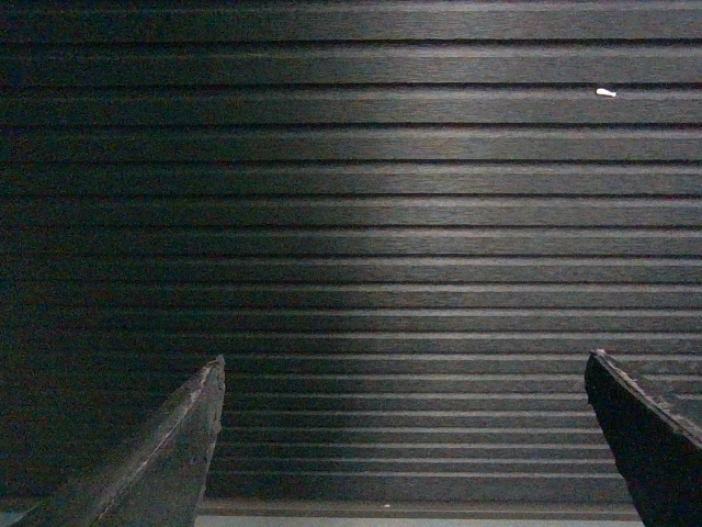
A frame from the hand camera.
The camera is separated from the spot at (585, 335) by 343 millimetres.
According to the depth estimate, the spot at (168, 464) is 76 millimetres from the camera.
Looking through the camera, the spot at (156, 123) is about 273 millimetres away.
